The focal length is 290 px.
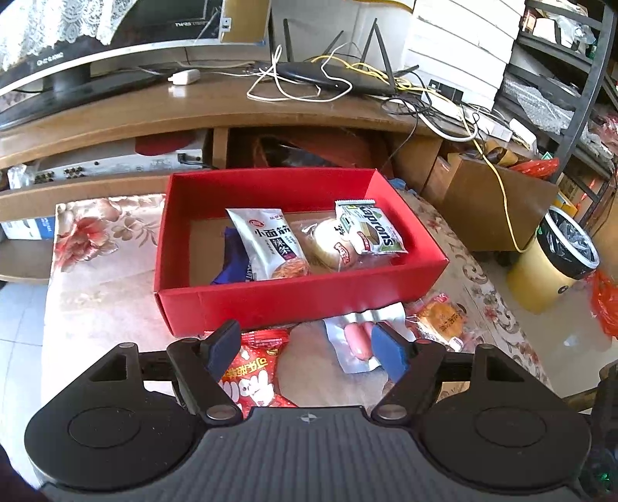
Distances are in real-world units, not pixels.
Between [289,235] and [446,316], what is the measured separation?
0.652 ft

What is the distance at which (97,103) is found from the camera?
0.343 m

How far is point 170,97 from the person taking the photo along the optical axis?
363mm

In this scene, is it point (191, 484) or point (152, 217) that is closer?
point (191, 484)

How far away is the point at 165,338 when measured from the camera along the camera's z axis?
24.2 centimetres

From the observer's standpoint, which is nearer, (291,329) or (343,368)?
(343,368)

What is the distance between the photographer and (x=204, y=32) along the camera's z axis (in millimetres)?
380

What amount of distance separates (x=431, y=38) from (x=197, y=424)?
35.88 inches

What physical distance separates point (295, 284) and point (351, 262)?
94 mm

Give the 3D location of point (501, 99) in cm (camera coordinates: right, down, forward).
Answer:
(67.7, -56.2, 72.5)

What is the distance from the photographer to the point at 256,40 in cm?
42.3

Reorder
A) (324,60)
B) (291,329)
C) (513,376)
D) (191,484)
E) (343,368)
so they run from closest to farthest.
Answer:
(191,484), (513,376), (343,368), (291,329), (324,60)

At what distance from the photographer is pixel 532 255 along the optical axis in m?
0.671

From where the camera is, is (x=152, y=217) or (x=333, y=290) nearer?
(x=333, y=290)

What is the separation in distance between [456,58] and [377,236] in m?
0.751

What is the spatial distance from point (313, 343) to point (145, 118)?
33.5 cm

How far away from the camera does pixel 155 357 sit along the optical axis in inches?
3.26

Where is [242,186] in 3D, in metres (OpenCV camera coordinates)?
(-0.084, -0.094, 0.353)

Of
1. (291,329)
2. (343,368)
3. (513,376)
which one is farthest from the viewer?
(291,329)

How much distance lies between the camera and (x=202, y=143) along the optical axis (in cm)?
38.5

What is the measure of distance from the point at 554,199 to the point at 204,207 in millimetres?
855

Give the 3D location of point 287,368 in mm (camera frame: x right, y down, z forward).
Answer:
(-19, 98, 248)

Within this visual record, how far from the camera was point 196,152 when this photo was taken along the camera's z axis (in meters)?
0.376
